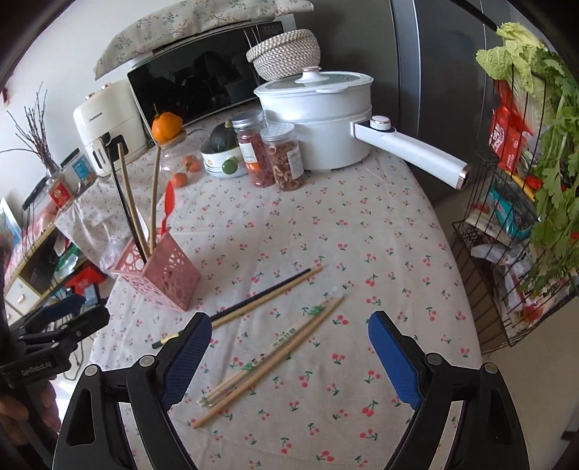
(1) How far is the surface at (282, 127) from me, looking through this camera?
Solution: It's about 32.2 cm away.
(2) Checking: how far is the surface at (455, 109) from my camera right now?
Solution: It's roughly 40.5 cm from the lens.
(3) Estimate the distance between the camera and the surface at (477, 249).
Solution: Estimated at 32.5 cm.
